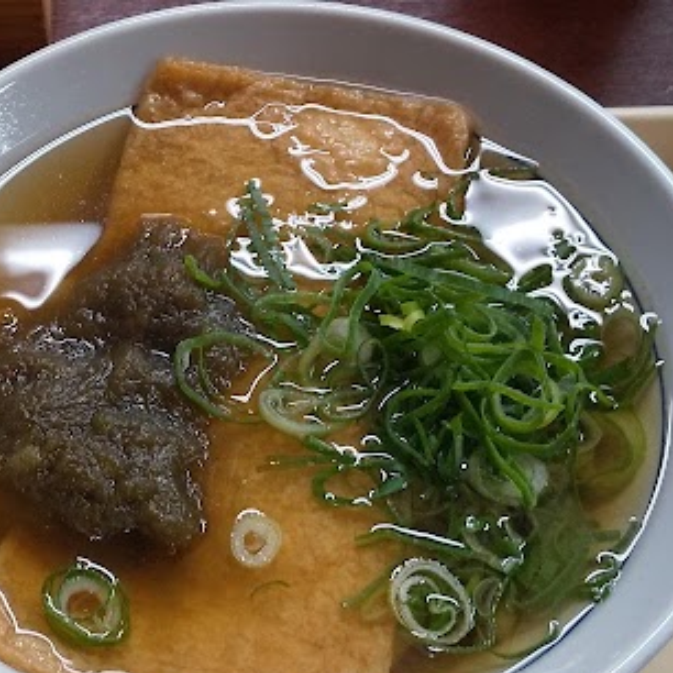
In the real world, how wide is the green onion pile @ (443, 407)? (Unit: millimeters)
To grasp the green onion pile @ (443, 407), the gripper must open about 63 millimeters.
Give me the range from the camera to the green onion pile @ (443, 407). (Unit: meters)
The green onion pile @ (443, 407) has a depth from the camera of 0.263 meters.
